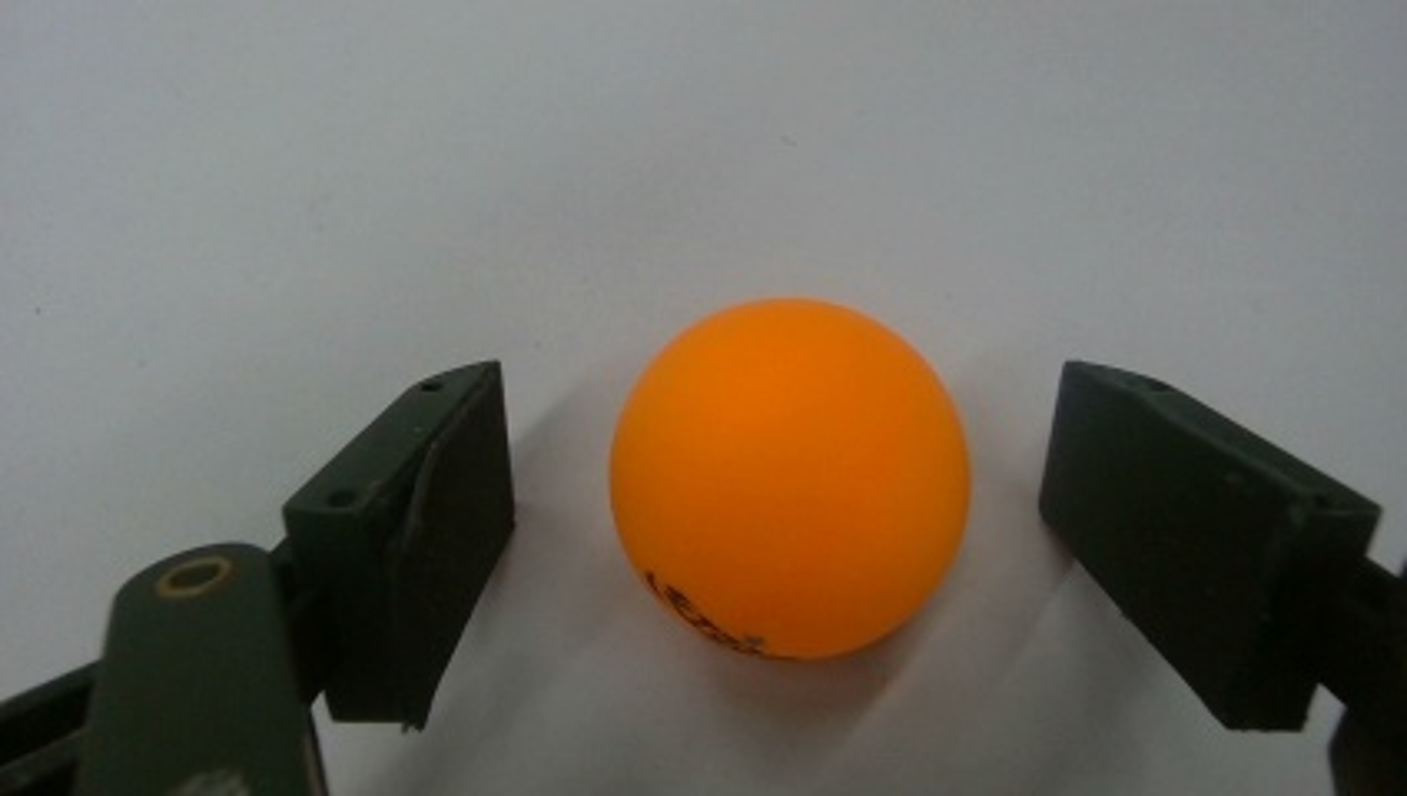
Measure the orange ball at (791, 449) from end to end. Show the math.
Physical span ≈ 3.8 cm
Endpoints: (791, 300), (791, 658)
Span in pixels = 658 - 300 = 358 px
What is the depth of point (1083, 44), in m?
0.145
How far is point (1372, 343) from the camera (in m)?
0.113
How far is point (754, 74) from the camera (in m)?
0.142
